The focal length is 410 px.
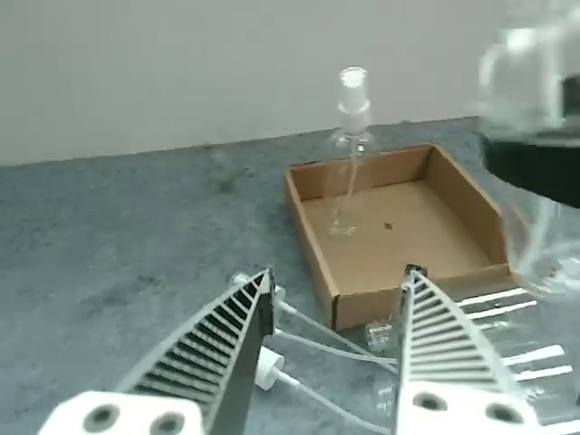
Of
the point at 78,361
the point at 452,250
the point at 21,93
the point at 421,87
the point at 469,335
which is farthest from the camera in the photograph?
the point at 421,87

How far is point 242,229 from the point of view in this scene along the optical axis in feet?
1.23

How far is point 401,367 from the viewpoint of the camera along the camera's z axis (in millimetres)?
86

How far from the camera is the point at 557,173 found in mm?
104

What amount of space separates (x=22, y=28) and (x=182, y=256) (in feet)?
0.84

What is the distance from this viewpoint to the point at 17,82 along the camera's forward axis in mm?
407

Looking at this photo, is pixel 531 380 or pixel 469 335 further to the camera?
pixel 531 380

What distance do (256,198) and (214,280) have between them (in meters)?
0.11

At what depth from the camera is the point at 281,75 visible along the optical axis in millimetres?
443

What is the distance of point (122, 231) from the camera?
14.92 inches

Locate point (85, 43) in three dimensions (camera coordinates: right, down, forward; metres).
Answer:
(-0.195, -0.166, 0.392)

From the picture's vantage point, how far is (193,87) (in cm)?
43.7

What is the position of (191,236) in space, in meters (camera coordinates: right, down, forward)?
(-0.089, 0.017, 0.370)

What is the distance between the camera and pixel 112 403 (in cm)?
7.4

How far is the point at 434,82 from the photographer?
0.47 meters

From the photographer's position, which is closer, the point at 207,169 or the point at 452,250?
the point at 452,250

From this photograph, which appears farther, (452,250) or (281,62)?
(281,62)

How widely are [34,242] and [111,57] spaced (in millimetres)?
192

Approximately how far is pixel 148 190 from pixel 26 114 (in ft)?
0.50

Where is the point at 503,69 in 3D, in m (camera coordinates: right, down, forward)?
(0.063, -0.044, 0.121)

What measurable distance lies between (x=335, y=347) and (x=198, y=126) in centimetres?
30.0

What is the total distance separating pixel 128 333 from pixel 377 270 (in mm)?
196

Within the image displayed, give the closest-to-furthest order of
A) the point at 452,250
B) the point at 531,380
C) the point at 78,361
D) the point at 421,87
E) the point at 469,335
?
the point at 469,335 → the point at 531,380 → the point at 78,361 → the point at 452,250 → the point at 421,87
